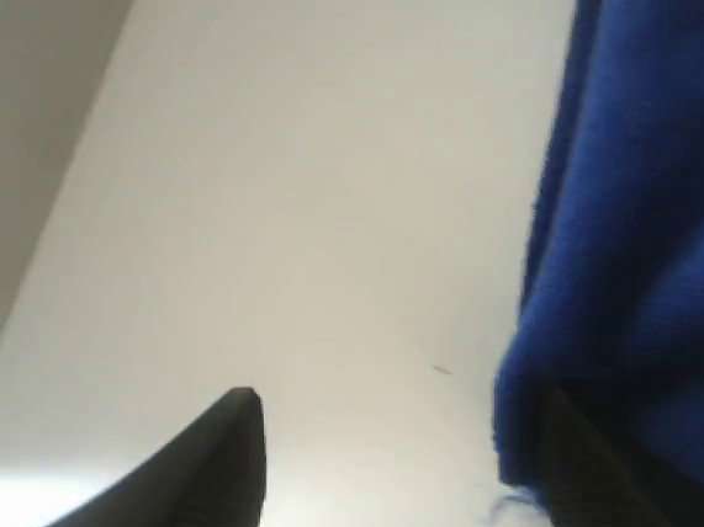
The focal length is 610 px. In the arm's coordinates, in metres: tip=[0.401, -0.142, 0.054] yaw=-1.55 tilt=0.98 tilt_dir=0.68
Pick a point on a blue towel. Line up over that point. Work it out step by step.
Blue towel: pixel (612, 288)
Spot straight below the gripper: (532, 445)
Gap right in the image ~ 0.035 m
Gap up in the image ~ 0.028 m
Image right, in the arm's axes = (cos(yaw), sin(yaw)) = (cos(-1.55), sin(-1.55)) = (0.021, -1.000)
Image up, in the arm's axes = (-sin(yaw), cos(yaw)) = (1.000, 0.021)
Move = gap right * image right + gap up * image up = 0.035 * (0.021, -1.000) + 0.028 * (1.000, 0.021) = (0.029, -0.034) m
New position = tip + move = (0.401, -0.142) + (0.029, -0.034) = (0.430, -0.176) m
Distance to move = sqrt(0.029**2 + (-0.034)**2) = 0.045 m
Lined up before the move (within 0.02 m)? 0.045 >= 0.02, so no
